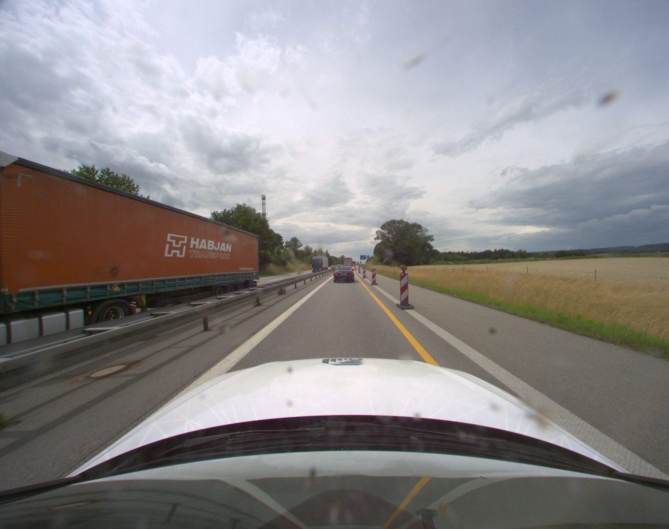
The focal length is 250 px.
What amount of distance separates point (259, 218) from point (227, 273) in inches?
1480

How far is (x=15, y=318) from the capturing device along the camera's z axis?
16.3ft

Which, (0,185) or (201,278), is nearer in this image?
(0,185)

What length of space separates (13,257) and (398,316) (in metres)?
8.57

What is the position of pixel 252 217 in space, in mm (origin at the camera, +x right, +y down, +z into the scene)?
(-17732, -9205, 50969)

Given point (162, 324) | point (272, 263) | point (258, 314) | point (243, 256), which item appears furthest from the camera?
point (272, 263)

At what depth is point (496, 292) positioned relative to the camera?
13503 millimetres

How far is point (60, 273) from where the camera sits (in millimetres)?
5634

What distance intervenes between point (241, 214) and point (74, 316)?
4396 cm

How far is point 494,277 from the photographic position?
849 inches

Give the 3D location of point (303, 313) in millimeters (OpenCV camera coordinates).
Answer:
(-1121, 1569, 7963)

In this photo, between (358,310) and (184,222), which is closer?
(358,310)

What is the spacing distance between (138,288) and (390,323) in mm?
7706

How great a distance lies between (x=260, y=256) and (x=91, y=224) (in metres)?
12.2

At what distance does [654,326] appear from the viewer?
7714mm

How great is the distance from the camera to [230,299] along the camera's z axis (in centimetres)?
725

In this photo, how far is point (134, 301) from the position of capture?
7.67 m

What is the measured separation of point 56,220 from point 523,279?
71.9ft

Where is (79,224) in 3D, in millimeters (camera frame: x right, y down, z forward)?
(-6273, -924, 6040)

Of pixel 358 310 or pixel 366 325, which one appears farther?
pixel 358 310

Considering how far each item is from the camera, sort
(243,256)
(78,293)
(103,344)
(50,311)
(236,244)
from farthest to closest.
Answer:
(243,256) > (236,244) > (78,293) > (50,311) > (103,344)

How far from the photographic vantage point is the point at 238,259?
1482 cm

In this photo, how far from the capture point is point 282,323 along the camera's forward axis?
667cm
